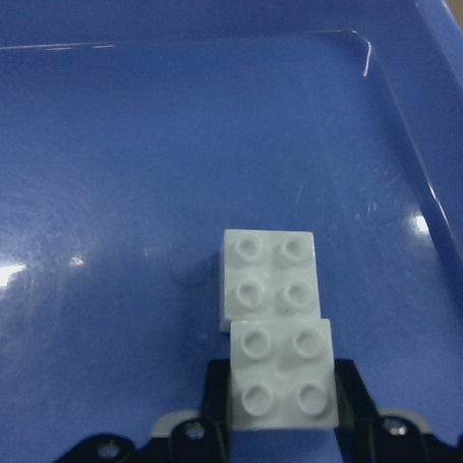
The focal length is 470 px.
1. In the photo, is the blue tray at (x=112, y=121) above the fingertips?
yes
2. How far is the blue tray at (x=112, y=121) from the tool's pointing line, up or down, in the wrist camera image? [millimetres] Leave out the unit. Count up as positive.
+96
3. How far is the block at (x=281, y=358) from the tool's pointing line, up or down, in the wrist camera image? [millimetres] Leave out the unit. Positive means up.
+18
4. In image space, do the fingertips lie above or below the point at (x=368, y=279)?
below
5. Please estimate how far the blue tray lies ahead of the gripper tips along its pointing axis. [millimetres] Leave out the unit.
50
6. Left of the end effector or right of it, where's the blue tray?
left
